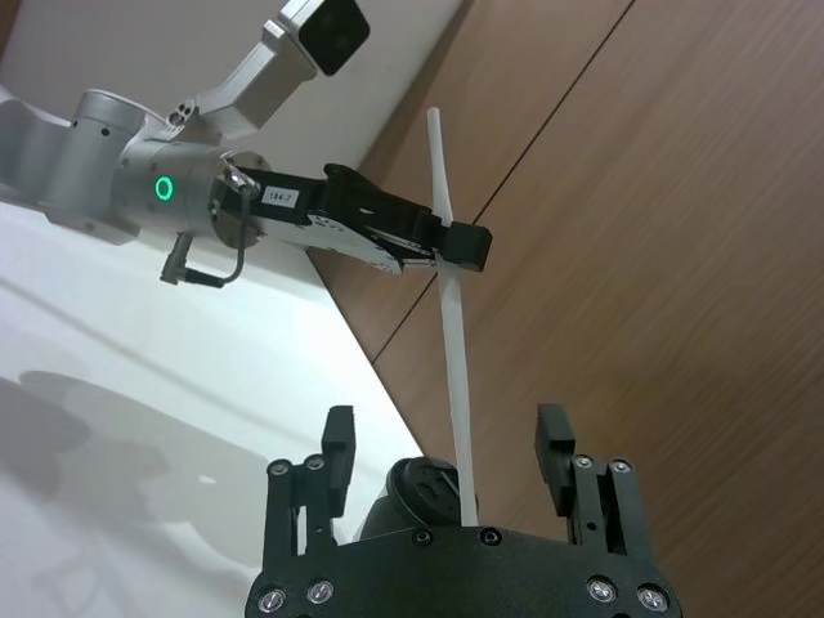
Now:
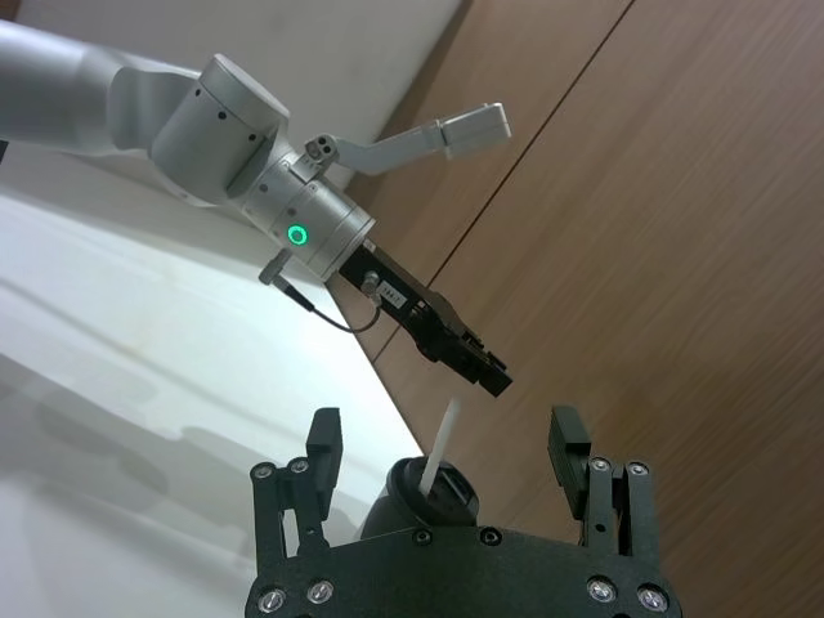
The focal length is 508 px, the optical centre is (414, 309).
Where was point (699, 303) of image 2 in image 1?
[699, 303]
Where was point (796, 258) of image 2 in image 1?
[795, 258]
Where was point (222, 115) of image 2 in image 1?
moved
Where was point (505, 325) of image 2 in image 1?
[505, 325]
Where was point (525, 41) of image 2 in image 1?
[526, 41]
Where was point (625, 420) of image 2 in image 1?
[624, 420]
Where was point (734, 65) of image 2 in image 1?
[734, 65]
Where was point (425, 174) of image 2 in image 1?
[425, 174]
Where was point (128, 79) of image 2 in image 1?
moved
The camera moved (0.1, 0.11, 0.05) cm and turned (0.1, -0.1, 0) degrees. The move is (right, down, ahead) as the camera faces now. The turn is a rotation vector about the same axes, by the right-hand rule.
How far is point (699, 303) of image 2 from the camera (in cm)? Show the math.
Same point in image 1: (699, 303)
Lens distortion: small
Corrected for the turn = (699, 303) rotated by (-0.1, 0.1, 0) degrees = (700, 304)
Shift in x = 700 - 699 = 1 px, too small to triangulate
Estimated depth: about 47.3 cm
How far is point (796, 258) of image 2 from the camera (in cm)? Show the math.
Same point in image 1: (795, 258)
Lens distortion: small
Corrected for the turn = (795, 258) rotated by (-0.1, 0.1, 0) degrees = (796, 259)
Shift in y = 259 - 258 = 1 px, too small to triangulate
Estimated depth: about 42.4 cm
